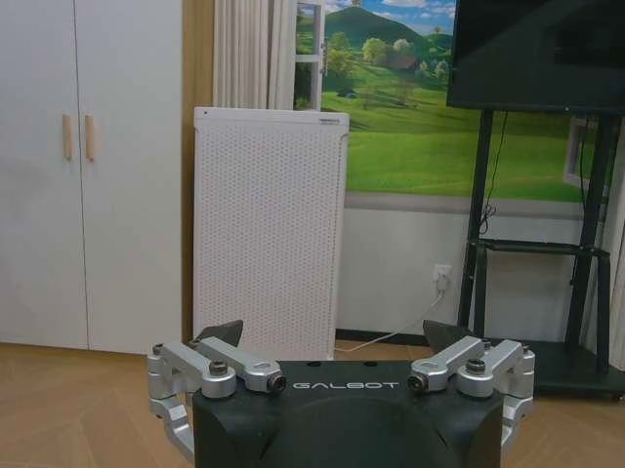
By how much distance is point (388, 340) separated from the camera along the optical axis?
6.461 ft

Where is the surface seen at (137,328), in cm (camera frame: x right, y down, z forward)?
(-71.1, 35.6, 154.1)

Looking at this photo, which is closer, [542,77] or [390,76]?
[542,77]

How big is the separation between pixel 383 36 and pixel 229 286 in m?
1.313

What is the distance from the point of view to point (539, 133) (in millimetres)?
1757

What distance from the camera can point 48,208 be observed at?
149.3 centimetres

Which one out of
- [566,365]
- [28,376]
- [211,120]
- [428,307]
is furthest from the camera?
[428,307]

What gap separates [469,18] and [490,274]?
1.140 m

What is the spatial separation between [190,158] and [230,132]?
0.744ft

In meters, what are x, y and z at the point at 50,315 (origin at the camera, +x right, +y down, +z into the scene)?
(-1.085, 0.312, 1.570)

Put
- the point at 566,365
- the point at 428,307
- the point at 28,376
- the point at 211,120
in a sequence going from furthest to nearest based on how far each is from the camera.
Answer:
the point at 428,307 → the point at 566,365 → the point at 28,376 → the point at 211,120

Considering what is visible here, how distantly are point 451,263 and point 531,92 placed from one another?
823 millimetres

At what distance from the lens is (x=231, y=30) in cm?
165.0

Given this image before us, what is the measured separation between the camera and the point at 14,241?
1528 millimetres

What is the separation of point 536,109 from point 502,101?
5.61 inches

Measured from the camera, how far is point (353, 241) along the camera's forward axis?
1.911 metres

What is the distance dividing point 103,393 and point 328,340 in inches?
33.75

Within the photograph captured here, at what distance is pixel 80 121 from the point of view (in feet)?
4.696

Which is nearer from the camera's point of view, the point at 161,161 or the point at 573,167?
the point at 161,161

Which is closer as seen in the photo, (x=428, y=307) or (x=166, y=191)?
(x=166, y=191)

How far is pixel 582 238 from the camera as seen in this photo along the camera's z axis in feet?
5.665

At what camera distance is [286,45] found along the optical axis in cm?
165.8

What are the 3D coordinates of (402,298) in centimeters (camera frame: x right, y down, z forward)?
(45.1, 29.8, 193.9)
